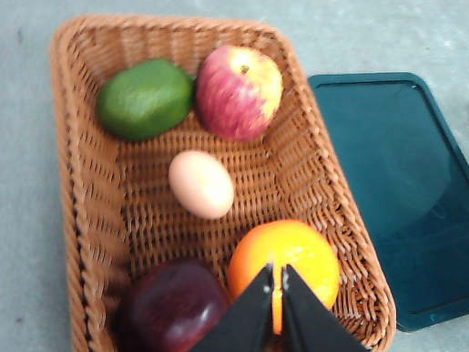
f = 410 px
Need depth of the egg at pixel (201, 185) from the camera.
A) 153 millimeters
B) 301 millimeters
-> B)
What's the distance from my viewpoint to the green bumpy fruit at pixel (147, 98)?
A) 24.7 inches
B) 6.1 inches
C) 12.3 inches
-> C)
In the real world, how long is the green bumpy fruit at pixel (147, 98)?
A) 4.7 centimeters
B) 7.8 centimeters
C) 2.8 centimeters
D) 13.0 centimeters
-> B)
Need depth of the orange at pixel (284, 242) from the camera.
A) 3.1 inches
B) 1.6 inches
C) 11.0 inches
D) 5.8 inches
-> C)
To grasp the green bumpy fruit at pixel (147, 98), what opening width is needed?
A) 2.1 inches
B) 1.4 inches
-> A)
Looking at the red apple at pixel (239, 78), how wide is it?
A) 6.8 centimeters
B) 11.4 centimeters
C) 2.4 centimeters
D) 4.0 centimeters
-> A)
